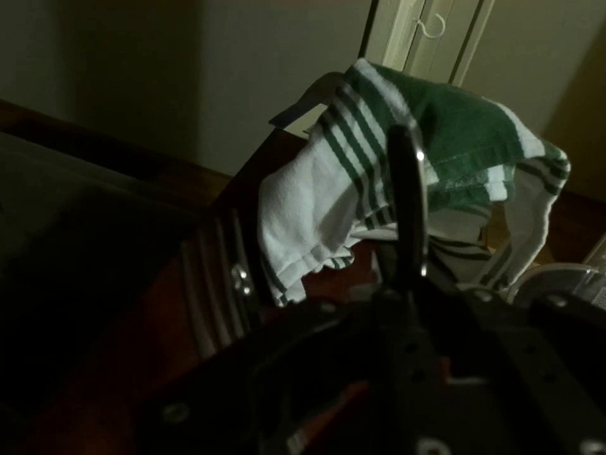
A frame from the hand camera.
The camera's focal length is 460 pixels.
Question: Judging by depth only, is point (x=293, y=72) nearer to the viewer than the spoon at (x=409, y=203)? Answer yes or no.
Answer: No

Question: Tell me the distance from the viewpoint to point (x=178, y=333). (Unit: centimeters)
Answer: Estimated at 32.0 centimeters.

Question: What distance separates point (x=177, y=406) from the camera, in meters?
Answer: Close to 0.087 meters.

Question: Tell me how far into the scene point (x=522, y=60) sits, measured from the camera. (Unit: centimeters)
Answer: Its depth is about 230.6 centimeters.

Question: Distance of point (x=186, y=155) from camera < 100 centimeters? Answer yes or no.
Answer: No

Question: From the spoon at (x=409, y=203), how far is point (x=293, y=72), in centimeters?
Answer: It's about 178.0 centimeters.

